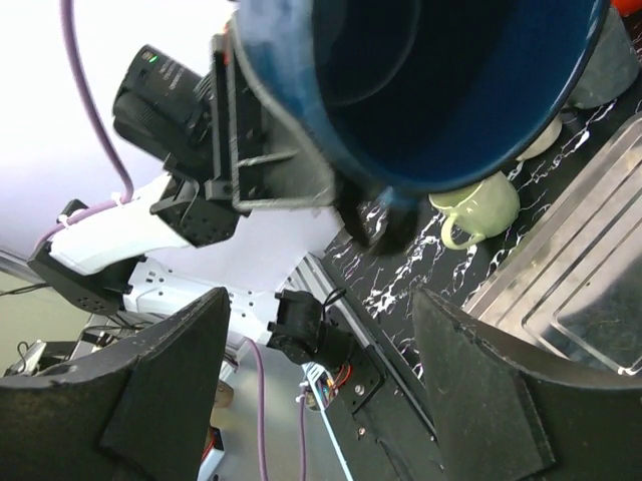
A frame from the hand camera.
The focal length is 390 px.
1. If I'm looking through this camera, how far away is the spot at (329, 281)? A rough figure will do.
It's roughly 76 cm from the lens.
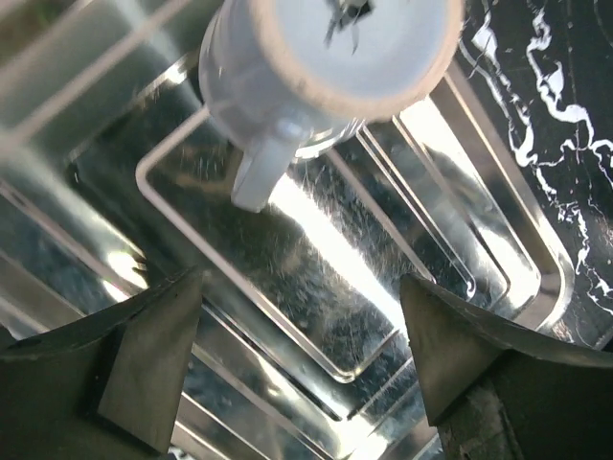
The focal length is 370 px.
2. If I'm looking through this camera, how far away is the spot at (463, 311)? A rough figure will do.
It's roughly 10 cm from the lens.
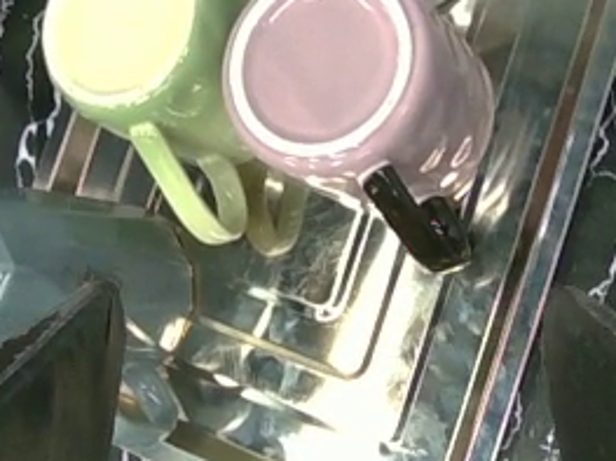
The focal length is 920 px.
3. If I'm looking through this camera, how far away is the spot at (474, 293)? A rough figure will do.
It's roughly 38 cm from the lens.
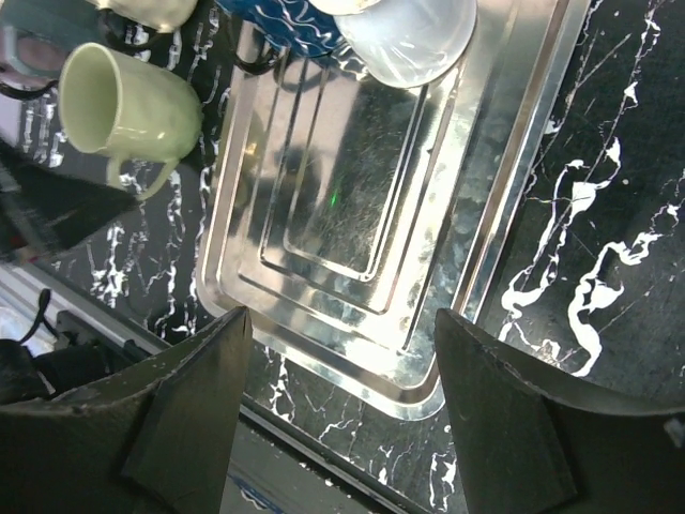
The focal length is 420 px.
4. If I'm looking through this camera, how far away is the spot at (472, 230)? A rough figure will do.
It's roughly 29 cm from the lens.
